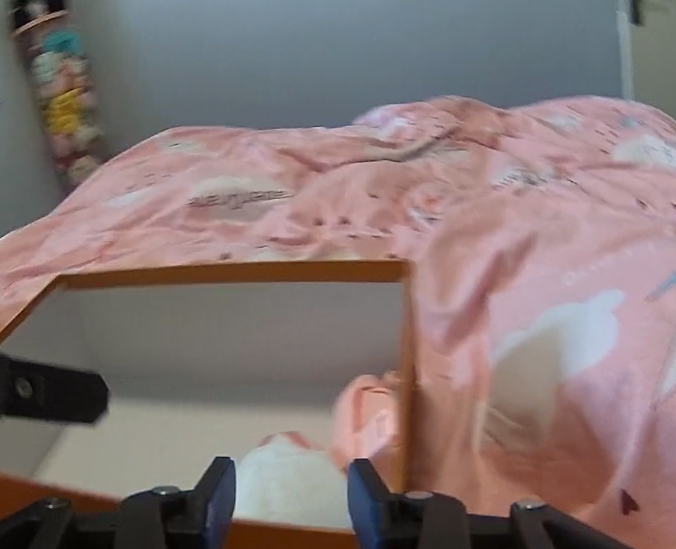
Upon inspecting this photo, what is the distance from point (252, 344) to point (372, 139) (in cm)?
66.6

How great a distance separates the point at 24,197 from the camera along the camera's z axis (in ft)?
6.474

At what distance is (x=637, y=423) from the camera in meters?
0.224

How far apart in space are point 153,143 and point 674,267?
1268 mm

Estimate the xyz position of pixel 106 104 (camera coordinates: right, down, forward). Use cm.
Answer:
(-108.1, -85.3, 221.1)

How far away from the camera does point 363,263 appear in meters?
0.359

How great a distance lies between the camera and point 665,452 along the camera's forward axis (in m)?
0.209

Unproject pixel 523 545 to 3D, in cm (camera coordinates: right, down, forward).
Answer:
(3.1, 4.3, 7.1)

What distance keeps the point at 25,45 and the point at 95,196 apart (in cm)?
155.2

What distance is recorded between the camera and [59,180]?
7.250 ft

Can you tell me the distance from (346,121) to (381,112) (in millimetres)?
819

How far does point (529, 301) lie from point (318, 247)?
25.4 cm

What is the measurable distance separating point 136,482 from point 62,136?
223.3 centimetres

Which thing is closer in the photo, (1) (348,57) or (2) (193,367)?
(2) (193,367)

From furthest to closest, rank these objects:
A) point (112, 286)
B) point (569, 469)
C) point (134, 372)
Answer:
point (134, 372) > point (112, 286) > point (569, 469)

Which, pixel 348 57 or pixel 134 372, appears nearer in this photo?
pixel 134 372

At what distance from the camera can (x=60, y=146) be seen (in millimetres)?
2119

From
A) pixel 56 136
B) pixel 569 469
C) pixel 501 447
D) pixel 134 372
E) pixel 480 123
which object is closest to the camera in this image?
pixel 569 469

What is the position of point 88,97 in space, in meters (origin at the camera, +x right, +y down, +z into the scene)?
(-1.129, -0.862, 2.100)

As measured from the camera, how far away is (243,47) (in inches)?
81.22

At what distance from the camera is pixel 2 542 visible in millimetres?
60

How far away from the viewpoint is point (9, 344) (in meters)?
0.336

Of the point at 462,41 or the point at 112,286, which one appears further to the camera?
the point at 462,41
